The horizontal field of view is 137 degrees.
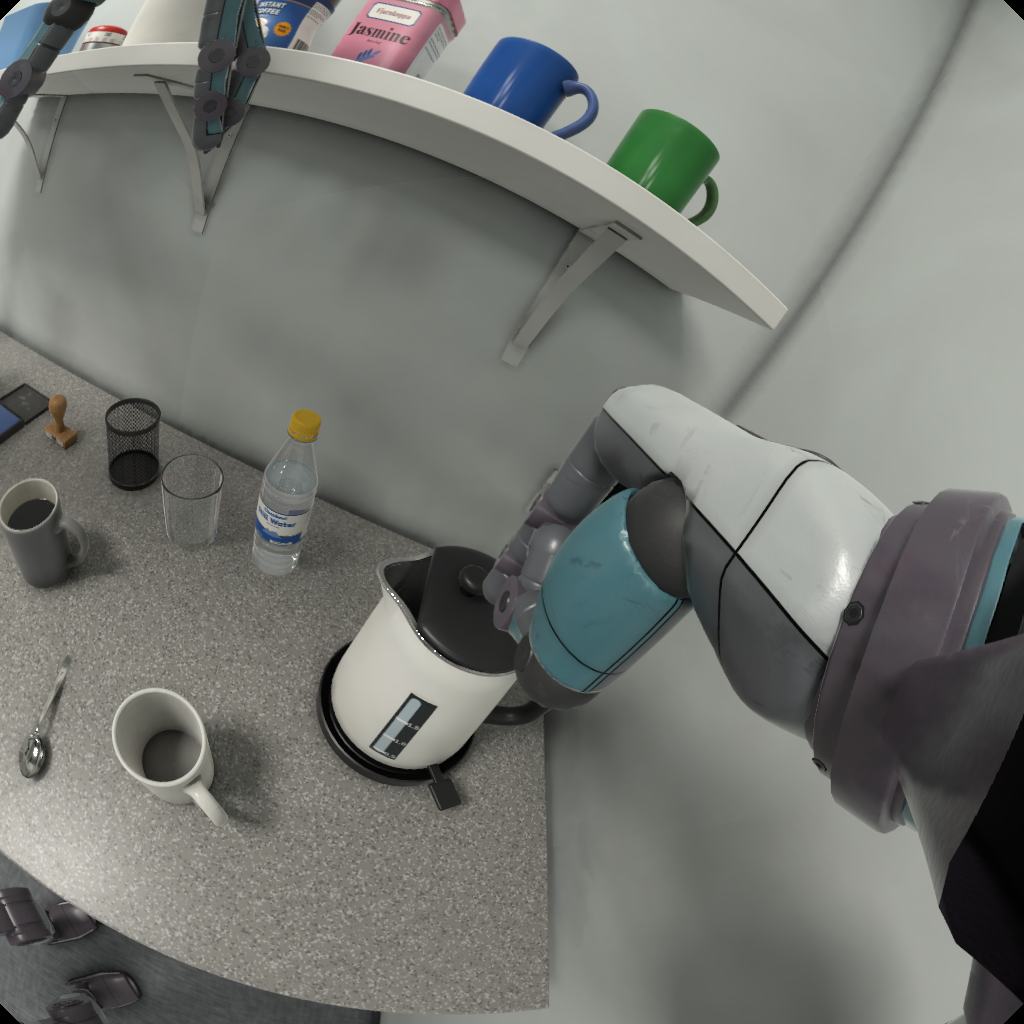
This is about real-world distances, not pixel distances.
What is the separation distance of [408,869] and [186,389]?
2.303 ft

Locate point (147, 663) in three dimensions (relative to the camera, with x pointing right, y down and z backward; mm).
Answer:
(-369, 153, -303)

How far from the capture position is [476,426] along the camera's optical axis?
1.836ft

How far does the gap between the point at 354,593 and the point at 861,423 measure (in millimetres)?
616

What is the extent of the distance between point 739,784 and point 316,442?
25.92 inches

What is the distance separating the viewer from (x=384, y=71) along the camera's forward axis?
6.04 inches

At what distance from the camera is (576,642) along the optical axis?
106 millimetres

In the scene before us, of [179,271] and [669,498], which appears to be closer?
[669,498]

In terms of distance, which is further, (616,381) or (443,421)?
(443,421)

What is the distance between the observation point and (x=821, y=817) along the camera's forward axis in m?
0.203

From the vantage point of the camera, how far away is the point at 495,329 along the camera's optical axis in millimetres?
483

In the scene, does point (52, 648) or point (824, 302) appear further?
point (824, 302)

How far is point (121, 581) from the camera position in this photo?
337mm

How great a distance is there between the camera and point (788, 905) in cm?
17.5

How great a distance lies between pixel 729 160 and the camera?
33.9 cm

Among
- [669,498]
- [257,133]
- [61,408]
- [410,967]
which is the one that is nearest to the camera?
[669,498]

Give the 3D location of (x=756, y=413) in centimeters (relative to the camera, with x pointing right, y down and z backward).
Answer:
(31.1, -12.5, -47.4)

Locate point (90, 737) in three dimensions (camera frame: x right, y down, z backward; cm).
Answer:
(-38.6, 20.6, -21.4)

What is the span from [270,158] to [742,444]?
0.597 m

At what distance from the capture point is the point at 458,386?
0.527 meters

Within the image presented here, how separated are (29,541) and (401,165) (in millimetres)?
560

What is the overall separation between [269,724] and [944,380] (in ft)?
2.350

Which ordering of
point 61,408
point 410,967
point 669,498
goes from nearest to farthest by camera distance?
point 669,498, point 410,967, point 61,408
